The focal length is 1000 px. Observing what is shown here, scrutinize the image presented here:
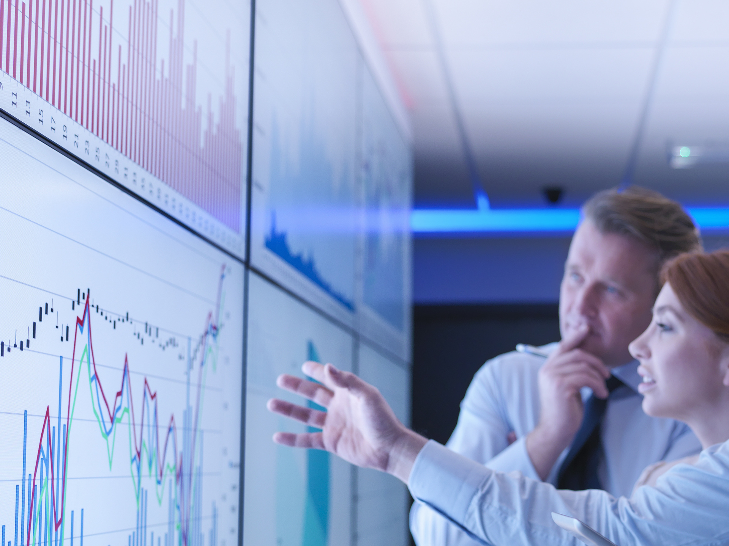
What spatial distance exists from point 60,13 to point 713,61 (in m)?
2.55

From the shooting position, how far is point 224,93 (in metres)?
1.63

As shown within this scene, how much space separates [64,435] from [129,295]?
0.75 ft

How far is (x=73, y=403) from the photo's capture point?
3.63 feet

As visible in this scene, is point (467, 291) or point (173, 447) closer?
point (173, 447)

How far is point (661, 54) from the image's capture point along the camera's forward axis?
10.2 feet

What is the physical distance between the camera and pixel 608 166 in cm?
447

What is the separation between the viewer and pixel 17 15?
39.5 inches

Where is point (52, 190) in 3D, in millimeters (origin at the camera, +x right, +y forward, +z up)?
(-321, 1069, 86)

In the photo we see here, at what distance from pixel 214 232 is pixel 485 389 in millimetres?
874

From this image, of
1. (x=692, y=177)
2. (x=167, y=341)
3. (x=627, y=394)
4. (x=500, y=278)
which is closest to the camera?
(x=167, y=341)

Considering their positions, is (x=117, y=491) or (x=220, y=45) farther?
(x=220, y=45)

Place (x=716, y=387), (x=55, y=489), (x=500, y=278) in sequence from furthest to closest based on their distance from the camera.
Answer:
1. (x=500, y=278)
2. (x=716, y=387)
3. (x=55, y=489)

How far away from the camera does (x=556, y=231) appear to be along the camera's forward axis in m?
5.72

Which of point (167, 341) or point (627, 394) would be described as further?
point (627, 394)

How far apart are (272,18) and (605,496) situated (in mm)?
1072

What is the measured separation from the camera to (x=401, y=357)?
3809 millimetres

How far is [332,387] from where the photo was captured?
1.41 meters

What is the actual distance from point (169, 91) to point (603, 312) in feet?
3.52

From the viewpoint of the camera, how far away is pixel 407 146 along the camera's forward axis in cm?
396

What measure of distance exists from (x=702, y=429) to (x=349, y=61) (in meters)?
1.42

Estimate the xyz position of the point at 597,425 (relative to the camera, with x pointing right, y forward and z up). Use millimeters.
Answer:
(468, 1972, -309)

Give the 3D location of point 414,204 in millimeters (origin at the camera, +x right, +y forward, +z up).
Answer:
(276, 5468, 378)
